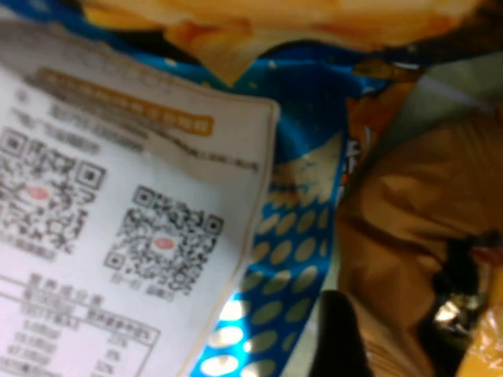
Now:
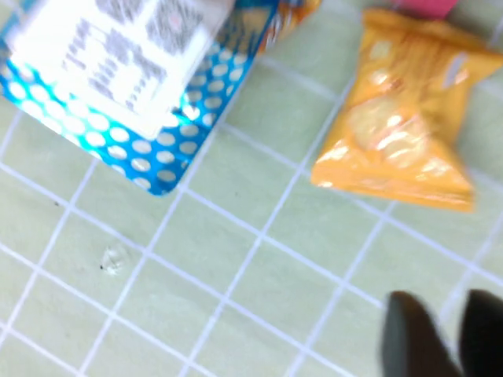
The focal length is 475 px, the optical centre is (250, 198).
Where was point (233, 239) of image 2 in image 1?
out of view
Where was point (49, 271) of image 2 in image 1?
out of view
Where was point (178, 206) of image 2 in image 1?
out of view
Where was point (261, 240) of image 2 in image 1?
out of view
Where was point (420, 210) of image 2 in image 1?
out of view
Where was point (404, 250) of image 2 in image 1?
out of view
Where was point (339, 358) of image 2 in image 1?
out of view
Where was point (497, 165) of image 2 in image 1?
out of view
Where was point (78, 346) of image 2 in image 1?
out of view
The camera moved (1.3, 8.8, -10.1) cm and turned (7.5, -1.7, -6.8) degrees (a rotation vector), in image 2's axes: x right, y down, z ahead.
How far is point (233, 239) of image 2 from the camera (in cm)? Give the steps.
Same point in image 1: out of view, so can't triangulate
Depth by eye ≈ 26.5 cm
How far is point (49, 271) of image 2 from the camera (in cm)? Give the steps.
Same point in image 1: out of view, so can't triangulate
Depth by eye ≈ 27.4 cm
